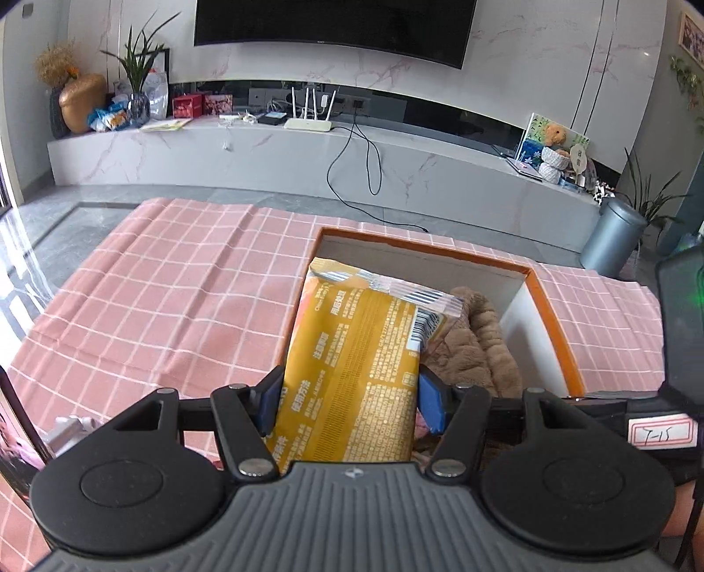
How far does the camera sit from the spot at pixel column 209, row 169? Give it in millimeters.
About 1363 millimeters.

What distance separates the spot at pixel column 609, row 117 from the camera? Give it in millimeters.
About 1191 millimeters.

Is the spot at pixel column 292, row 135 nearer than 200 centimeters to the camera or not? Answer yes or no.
Yes.

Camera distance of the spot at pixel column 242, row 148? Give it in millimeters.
About 1300 millimeters.

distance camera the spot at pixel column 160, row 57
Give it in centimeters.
About 115 centimeters.

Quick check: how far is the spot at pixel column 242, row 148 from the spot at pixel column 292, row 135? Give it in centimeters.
About 24 centimeters.

